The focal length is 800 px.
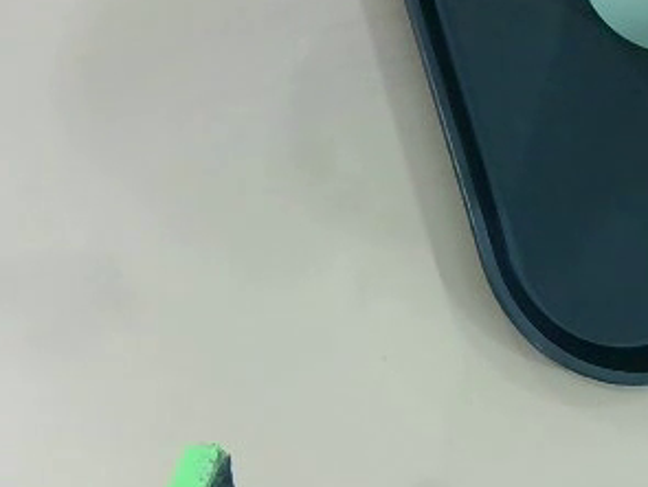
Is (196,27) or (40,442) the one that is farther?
(196,27)

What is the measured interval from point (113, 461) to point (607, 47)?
247mm

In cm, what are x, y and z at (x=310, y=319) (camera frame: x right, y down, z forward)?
(-0.5, 2.6, 27.9)

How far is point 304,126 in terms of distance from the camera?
29.3 cm

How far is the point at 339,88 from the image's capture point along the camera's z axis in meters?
0.296

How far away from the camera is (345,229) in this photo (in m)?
0.286

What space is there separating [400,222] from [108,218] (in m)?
0.106

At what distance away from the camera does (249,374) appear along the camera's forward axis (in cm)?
27.5

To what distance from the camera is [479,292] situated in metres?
0.284

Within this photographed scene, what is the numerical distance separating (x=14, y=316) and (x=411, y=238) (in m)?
0.148

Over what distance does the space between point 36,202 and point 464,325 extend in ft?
0.538

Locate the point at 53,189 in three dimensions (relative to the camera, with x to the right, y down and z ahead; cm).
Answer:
(-10.1, -2.1, 28.4)

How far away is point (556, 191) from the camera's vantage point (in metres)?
0.289

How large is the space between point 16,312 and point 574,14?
24.4 centimetres

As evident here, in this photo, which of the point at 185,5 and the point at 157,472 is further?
the point at 185,5

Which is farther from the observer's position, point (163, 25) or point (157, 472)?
point (163, 25)

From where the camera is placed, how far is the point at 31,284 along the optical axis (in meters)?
0.277

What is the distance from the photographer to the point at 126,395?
0.271 metres

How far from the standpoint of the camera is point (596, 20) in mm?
304

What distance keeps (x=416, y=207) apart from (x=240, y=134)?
0.229 ft

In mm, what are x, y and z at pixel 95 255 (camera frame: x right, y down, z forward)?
(-83, 3, 280)
